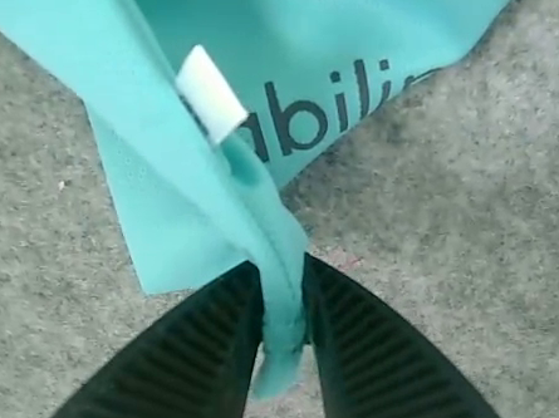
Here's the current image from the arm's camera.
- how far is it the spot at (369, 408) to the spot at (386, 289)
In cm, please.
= 10.0
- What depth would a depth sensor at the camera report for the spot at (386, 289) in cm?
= 18.5
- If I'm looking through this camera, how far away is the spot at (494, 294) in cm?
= 18.2
